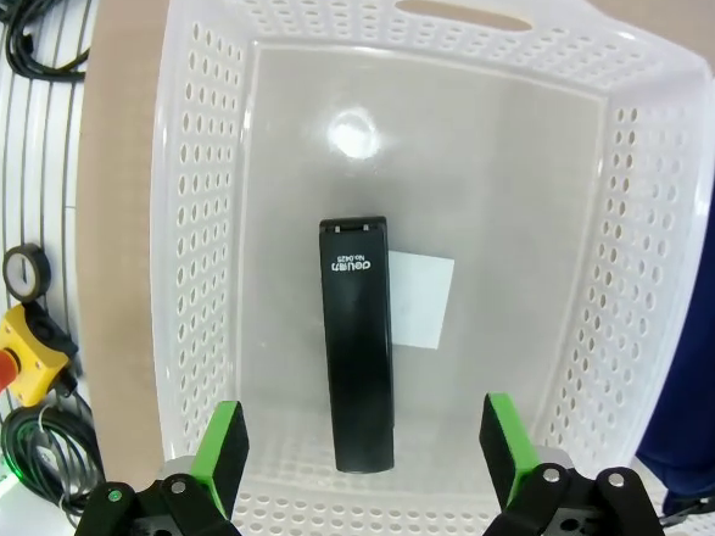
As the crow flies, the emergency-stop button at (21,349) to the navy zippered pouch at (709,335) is 21.5 inches.
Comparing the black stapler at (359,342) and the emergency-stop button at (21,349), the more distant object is the emergency-stop button.
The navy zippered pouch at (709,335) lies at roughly 7.7 inches from the camera.
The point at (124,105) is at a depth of 8.2 inches.
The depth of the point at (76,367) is 15.6 inches.
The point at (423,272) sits 8.9 inches from the camera.
